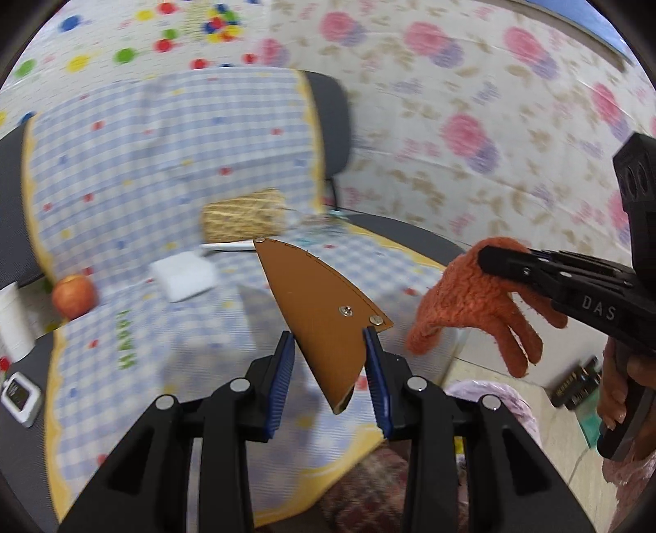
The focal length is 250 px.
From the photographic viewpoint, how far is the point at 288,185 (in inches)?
19.32

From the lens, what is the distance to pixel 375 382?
0.087 metres

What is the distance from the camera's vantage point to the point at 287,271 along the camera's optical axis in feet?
0.507

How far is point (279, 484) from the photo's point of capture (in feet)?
0.481

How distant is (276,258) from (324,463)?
7.21 inches

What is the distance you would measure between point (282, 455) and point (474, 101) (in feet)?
2.358

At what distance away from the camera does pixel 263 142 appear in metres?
0.418

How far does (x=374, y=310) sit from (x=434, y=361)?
0.564 ft

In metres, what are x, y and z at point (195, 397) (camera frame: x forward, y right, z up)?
(0.171, -0.109, -0.100)

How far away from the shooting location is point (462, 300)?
0.169m

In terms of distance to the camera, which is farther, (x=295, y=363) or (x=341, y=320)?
(x=295, y=363)

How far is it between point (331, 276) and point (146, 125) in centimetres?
39.0

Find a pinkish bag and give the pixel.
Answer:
[520,408]

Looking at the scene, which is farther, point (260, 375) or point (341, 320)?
point (341, 320)

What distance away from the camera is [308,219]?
528mm

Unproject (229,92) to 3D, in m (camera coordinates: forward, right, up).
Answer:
(0.349, -0.181, 0.338)

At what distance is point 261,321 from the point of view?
253mm

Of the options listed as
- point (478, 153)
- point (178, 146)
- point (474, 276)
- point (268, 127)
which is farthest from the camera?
point (478, 153)
